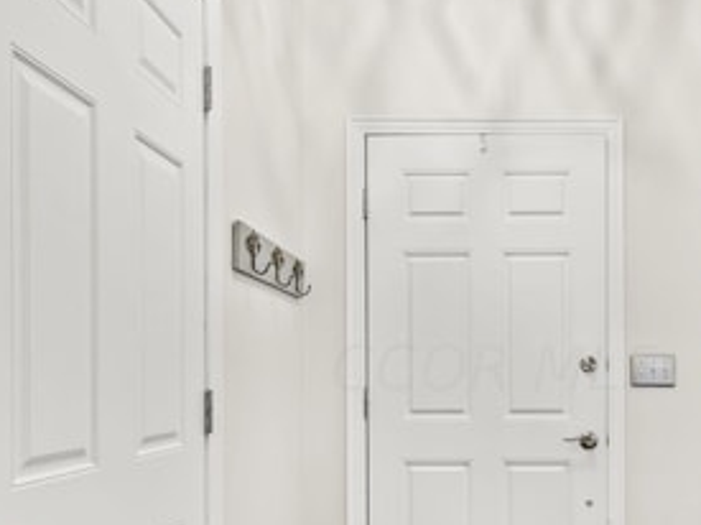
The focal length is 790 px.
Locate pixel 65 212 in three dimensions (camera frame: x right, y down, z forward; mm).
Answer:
(-463, -73, 1453)

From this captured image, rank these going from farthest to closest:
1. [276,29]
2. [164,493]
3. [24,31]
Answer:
[276,29]
[164,493]
[24,31]

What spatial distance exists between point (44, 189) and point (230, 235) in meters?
0.84

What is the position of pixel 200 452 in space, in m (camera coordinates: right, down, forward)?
(-0.35, 0.47, 1.96)

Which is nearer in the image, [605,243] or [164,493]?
[164,493]

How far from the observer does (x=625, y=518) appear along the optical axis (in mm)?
2742

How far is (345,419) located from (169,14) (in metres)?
1.59

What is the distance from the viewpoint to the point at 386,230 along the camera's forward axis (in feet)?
10.0

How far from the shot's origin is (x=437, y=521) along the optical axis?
2885 millimetres

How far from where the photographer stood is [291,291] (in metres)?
2.80

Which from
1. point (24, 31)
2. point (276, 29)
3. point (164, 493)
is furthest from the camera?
point (276, 29)

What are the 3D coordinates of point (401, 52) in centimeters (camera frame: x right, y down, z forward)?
(22, -79, 313)

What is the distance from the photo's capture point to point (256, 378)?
7.97ft

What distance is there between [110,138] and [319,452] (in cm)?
170

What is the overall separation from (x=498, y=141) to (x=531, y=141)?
13 cm

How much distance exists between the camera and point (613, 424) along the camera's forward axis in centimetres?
279

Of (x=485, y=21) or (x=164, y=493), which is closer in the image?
(x=164, y=493)

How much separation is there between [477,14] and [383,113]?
52 cm

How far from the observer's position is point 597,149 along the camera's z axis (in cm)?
295

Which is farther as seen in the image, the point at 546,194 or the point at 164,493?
the point at 546,194

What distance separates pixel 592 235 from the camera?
114 inches

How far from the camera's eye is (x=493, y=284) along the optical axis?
9.67 feet

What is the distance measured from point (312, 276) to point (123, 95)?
4.81ft
